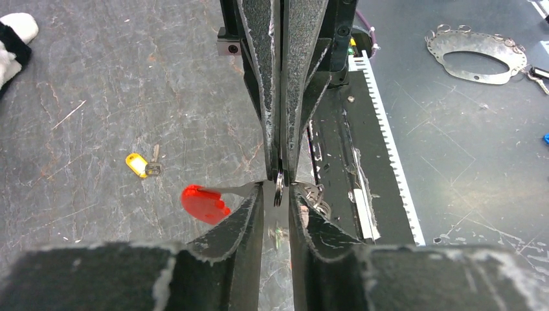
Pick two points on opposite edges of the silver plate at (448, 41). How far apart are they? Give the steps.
True size ≈ 17.0 cm
Opposite edges: (427, 42), (522, 68)
Size in the image = √((522 - 427)² + (68 - 42)²) = 98 px
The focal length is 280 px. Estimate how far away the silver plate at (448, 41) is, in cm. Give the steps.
Distance = focal length × true size / size in the image = 280 × 17.0 / 98 = 48.6 cm
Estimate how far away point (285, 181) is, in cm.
12.8
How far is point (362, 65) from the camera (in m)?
0.503
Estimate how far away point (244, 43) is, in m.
0.151
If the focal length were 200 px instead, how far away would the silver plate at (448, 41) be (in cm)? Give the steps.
Distance = focal length × true size / size in the image = 200 × 17.0 / 98 = 34.7 cm
